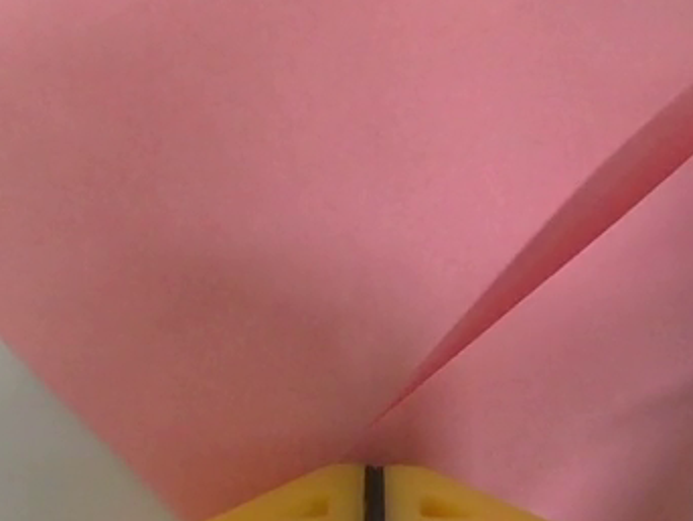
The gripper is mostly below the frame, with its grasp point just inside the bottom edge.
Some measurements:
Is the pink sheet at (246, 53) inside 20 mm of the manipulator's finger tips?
no
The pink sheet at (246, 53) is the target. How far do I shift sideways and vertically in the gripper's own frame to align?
left by 14 mm and up by 51 mm
